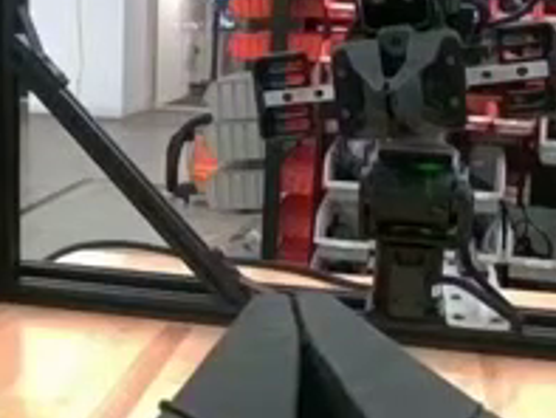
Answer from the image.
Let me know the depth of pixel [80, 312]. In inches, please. Approx. 32.4 inches.
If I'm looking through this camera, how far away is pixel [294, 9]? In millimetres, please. Approx. 3058 millimetres.
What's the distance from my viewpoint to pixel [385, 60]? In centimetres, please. Approx. 59.3 centimetres.
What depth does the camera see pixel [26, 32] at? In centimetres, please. Approx. 79.3 centimetres.
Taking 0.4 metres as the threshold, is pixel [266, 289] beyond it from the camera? Yes.
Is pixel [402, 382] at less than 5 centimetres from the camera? No.
